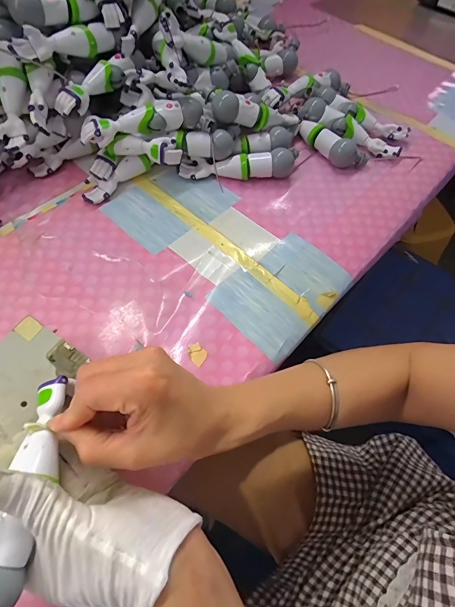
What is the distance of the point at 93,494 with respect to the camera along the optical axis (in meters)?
0.24

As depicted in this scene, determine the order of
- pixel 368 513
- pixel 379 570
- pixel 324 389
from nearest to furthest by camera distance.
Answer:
pixel 324 389 → pixel 379 570 → pixel 368 513

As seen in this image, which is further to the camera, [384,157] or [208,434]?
[384,157]

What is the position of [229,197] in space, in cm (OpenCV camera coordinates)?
(0.2, -13.9, 47.6)

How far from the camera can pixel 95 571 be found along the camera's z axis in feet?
0.64

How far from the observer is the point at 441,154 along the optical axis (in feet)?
1.78

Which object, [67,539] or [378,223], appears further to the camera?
[378,223]

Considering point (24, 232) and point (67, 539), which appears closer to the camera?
point (67, 539)

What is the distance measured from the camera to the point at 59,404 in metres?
0.26

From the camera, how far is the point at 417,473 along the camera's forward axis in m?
0.43

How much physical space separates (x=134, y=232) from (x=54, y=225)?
0.319ft

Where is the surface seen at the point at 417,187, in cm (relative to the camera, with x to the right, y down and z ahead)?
(26.0, -15.9, 49.9)

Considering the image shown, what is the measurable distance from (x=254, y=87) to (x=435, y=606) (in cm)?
60.9

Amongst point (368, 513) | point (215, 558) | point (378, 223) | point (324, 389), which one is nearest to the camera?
point (215, 558)

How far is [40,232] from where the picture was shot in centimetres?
43.4

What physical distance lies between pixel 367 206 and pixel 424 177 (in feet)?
0.34

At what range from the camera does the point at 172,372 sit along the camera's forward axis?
0.23m

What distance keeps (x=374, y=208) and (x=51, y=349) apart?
410 mm

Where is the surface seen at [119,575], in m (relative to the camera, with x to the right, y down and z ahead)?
(-0.057, 0.143, 0.191)

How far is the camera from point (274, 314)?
0.39 metres

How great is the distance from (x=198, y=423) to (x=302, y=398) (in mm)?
91

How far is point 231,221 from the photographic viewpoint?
455 mm

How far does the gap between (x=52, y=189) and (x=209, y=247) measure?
23.0 centimetres
